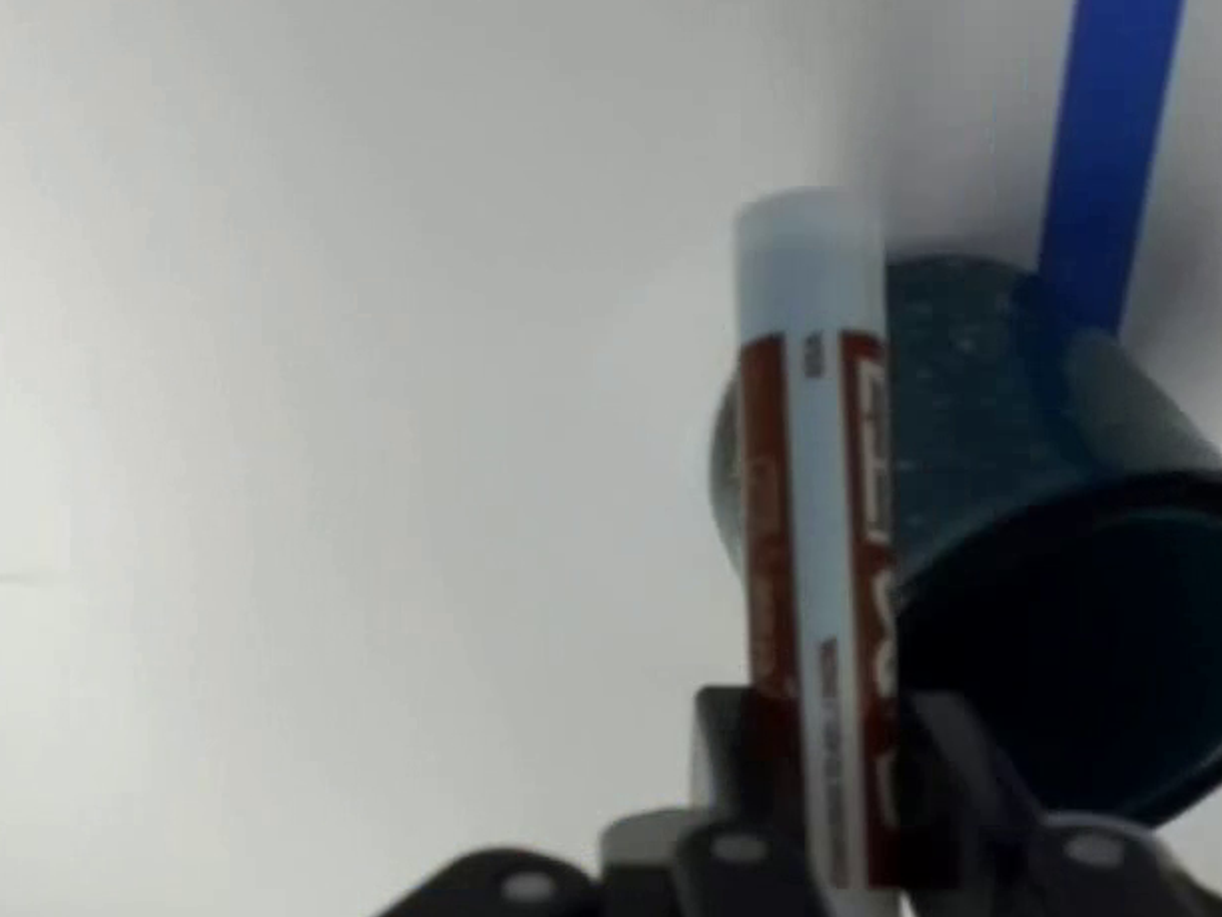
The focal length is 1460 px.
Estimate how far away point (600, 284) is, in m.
0.308
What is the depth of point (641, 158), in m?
0.292
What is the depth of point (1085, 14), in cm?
29.1
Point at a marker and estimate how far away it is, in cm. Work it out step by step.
Pixel: (811, 250)
Edges: (748, 587), (892, 582)
Apparent size = sqrt((892 - 748)**2 + (587 - 582)**2) = 144 px
Real size ~ 1.6 cm
Depth = focal length * real size / apparent size = 1460 * 1.6 / 144 = 16.2 cm
